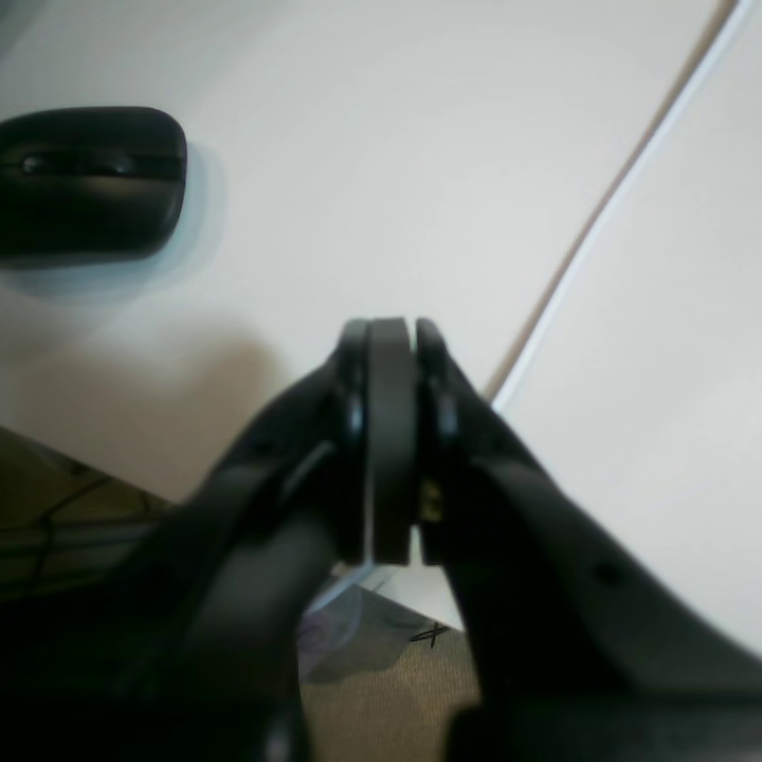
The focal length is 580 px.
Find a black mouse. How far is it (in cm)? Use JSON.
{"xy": [66, 192], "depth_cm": 22.2}
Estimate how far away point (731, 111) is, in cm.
17.1
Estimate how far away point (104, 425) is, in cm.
23.3
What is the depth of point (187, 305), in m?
0.228
